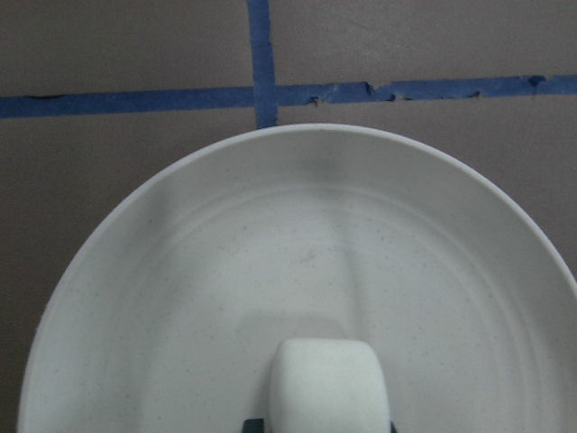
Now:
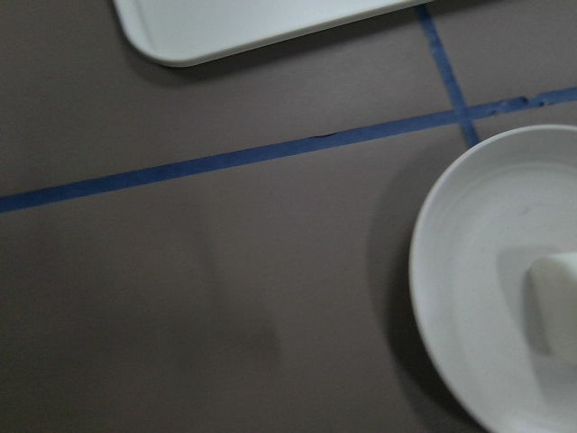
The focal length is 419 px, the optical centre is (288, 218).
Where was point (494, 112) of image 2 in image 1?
[314, 100]
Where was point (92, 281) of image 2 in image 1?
out of view
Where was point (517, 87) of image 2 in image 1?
[360, 69]
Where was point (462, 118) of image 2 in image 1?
[264, 101]
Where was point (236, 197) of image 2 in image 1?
out of view
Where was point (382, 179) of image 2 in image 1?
[109, 172]
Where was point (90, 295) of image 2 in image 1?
out of view
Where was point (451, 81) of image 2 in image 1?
[261, 45]
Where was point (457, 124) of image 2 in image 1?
[253, 109]
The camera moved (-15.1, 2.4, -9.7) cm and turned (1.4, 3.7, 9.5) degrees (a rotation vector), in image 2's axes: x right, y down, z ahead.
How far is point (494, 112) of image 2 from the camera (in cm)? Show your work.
Match in image 1: (314, 100)
Lens distortion: small
Corrected for the turn = (314, 100) rotated by (-1.4, -3.7, -9.5) degrees = (268, 111)
Parallax in x = 268 - 494 = -226 px
Pixels from centre = 268 - 288 = -20 px
Depth = (focal length * move right - pixels from centre * move ahead) / parallax = (419 * (-15.1) - (-20) * (-9.7)) / (-226) = (-6326.9 - 194) / (-226) = -6520.9 / (-226) = 28.9 cm
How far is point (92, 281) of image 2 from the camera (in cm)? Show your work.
Match in image 1: out of view, so can't triangulate
Estimated depth: about 24.7 cm
